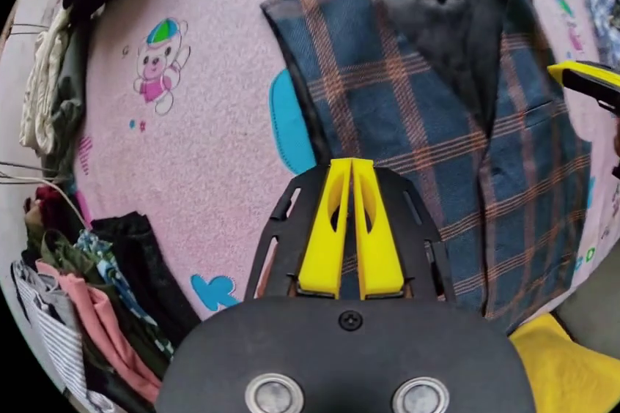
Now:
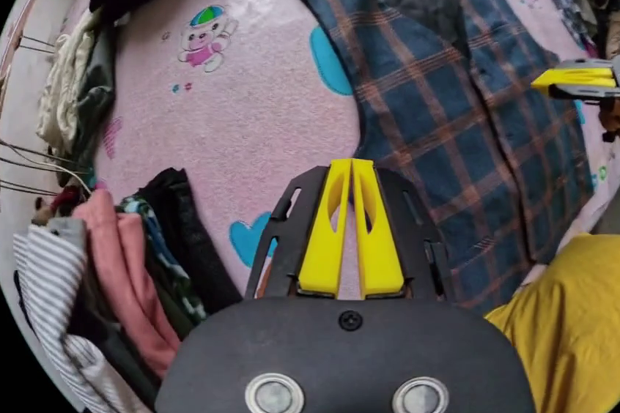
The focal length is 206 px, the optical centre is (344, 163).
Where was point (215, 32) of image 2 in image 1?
[167, 60]
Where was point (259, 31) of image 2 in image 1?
[211, 67]
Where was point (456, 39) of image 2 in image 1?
[478, 112]
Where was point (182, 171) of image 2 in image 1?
[145, 218]
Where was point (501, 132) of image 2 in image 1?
[492, 239]
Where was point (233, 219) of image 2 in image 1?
[193, 271]
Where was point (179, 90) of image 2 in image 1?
[134, 127]
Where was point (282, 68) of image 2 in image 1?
[234, 130]
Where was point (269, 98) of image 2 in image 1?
[219, 166]
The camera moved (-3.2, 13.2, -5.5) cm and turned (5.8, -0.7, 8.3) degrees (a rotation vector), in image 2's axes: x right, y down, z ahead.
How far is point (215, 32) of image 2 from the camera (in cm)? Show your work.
Same point in image 1: (167, 60)
Lens distortion: too large to triangulate
Depth ≈ 25.2 cm
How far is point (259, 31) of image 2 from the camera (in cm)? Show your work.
Same point in image 1: (211, 67)
Lens distortion: too large to triangulate
Depth ≈ 25.3 cm
